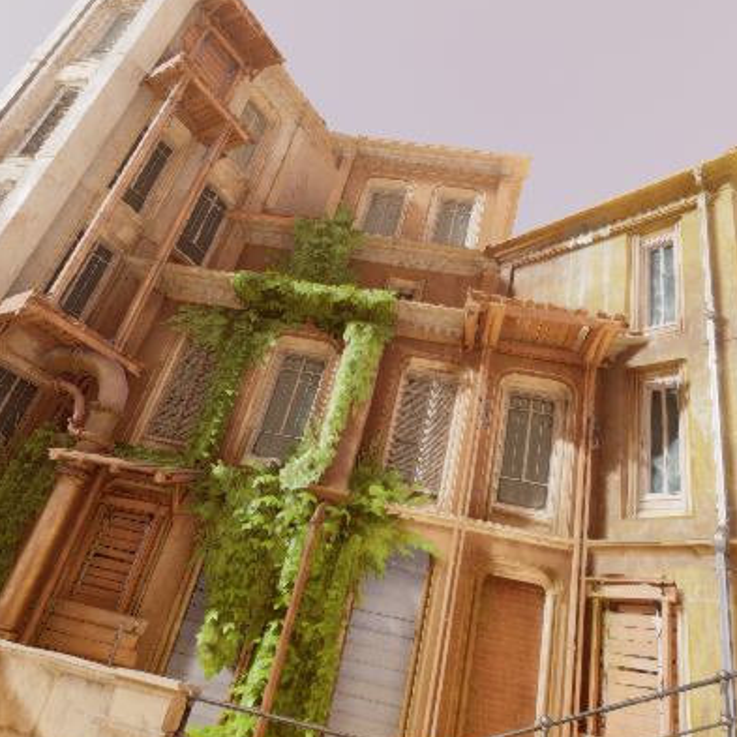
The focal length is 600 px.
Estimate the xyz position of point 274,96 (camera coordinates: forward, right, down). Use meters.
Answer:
(20.27, -3.11, -9.14)

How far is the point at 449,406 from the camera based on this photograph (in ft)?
43.1

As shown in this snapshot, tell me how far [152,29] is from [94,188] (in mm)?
5178

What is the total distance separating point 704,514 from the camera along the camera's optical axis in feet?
32.8

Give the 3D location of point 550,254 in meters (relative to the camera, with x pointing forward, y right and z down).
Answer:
(15.68, 4.82, -3.02)

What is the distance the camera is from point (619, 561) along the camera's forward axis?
10.4 m

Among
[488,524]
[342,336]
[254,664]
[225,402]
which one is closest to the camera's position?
[254,664]

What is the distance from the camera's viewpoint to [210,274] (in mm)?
14073

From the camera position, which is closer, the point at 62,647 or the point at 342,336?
the point at 62,647

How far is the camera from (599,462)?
1184cm

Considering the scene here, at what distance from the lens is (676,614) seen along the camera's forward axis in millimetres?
9537

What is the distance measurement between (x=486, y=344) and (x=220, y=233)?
365 inches

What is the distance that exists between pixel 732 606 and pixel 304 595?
6.79m

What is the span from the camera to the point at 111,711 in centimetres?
544

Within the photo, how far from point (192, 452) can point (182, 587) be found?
2572 millimetres

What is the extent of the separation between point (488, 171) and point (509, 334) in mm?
8269

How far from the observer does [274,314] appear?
13943 mm

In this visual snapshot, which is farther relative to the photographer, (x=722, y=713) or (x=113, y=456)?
(x=113, y=456)

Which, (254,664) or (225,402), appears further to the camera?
(225,402)

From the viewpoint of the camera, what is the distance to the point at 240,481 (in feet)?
38.4

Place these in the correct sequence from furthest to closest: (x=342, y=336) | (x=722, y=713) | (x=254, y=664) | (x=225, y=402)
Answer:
(x=342, y=336) > (x=225, y=402) > (x=254, y=664) > (x=722, y=713)

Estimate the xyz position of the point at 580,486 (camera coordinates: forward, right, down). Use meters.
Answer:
(11.35, 4.07, 2.25)

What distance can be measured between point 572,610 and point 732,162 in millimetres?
9924
